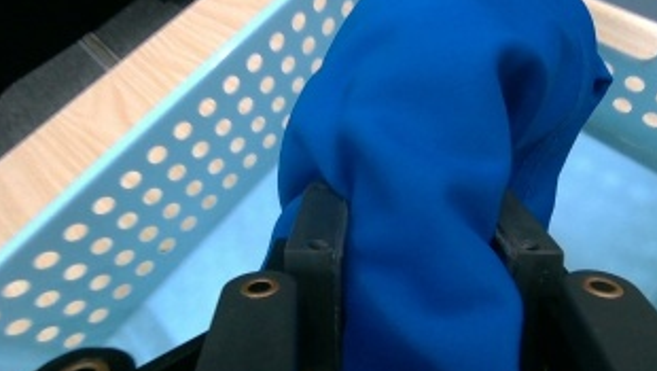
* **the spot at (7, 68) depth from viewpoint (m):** 1.09
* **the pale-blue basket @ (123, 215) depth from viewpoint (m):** 0.21
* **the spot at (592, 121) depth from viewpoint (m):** 0.23
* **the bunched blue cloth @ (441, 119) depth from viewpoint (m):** 0.07
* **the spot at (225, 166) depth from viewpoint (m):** 0.24
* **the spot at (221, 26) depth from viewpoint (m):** 0.33
